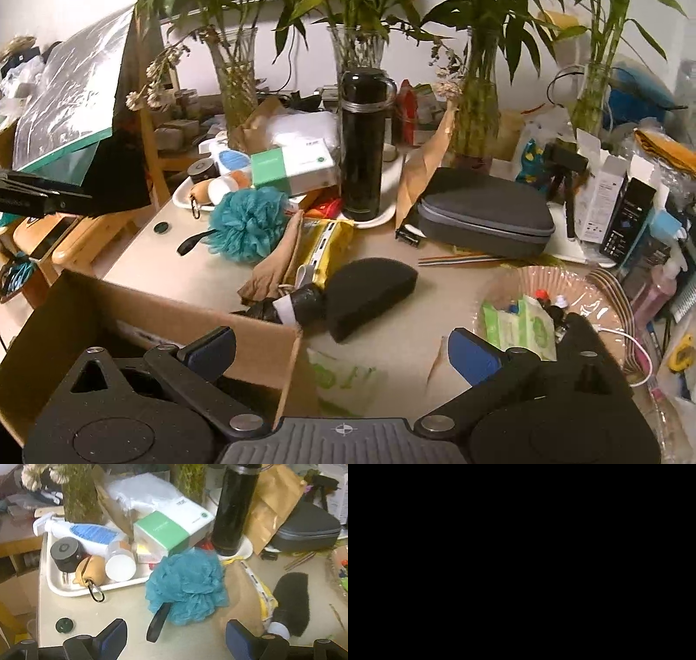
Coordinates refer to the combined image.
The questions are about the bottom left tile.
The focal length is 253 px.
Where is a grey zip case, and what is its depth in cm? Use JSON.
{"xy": [304, 529], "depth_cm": 50.4}
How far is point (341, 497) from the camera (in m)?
0.603
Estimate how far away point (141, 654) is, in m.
0.359
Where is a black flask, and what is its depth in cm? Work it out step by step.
Position in the image: (235, 496)
Endpoints: (220, 495), (251, 501)
Size in the image = √((251 − 220)² + (501 − 495)²) = 32 px
Physical size ≈ 6.0 cm
Distance from the camera = focal length × physical size / size in the image = 253 × 6.0 / 32 = 47.4 cm
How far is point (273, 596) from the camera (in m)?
0.415
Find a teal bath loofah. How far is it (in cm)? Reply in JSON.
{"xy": [187, 585], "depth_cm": 35.5}
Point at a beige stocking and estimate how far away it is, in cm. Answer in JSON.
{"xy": [242, 598], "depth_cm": 37.9}
